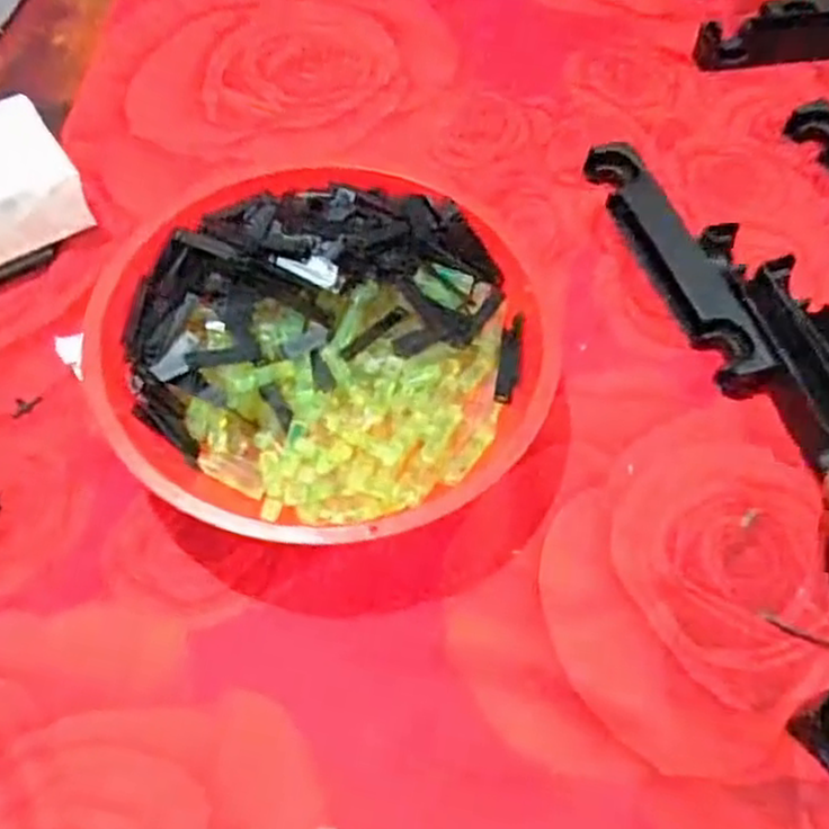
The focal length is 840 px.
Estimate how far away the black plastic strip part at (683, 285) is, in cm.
55.0
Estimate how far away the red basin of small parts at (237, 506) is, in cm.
48.4
